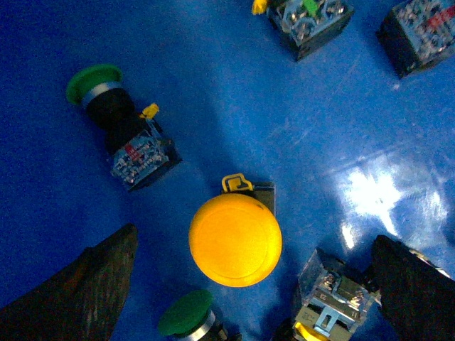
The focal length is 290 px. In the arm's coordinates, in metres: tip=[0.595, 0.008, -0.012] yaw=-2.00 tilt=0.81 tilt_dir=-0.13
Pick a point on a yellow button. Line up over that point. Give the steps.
Yellow button: at (235, 239)
Where the gripper would land: (254, 234)
Gap right in the image ≈ -0.008 m
Gap up in the image ≈ -0.002 m
Image right, in the arm's axes = (cos(yaw), sin(yaw)) = (cos(-2.00), sin(-2.00)) = (-0.416, -0.909)
Image up, in the arm's axes = (-sin(yaw), cos(yaw)) = (0.909, -0.416)
Move = gap right * image right + gap up * image up = -0.008 * (-0.416, -0.909) + (-0.002) * (0.909, -0.416) = (0.002, 0.008) m
Goal = tip + move = (0.595, 0.008) + (0.002, 0.008) = (0.597, 0.016) m
Length of the move = sqrt(0.002^2 + 0.008^2) = 0.008 m
Lined up before the move (within 0.02 m)? 0.008 < 0.02, so yes
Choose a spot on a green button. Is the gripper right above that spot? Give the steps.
Green button: at (186, 311)
Where the gripper would land: (254, 234)
Gap right in the image ≈ -0.055 m
Gap up in the image ≈ -0.044 m
Image right, in the arm's axes = (cos(yaw), sin(yaw)) = (cos(-2.00), sin(-2.00)) = (-0.416, -0.909)
Image up, in the arm's axes = (-sin(yaw), cos(yaw)) = (0.909, -0.416)
Move = gap right * image right + gap up * image up = -0.055 * (-0.416, -0.909) + (-0.044) * (0.909, -0.416) = (-0.017, 0.068) m
Goal = tip + move = (0.595, 0.008) + (-0.017, 0.068) = (0.578, 0.076) m
Length of the move = sqrt((-0.017)^2 + 0.068^2) = 0.070 m
Lined up (within 0.02 m)? 0.070 >= 0.02, so no
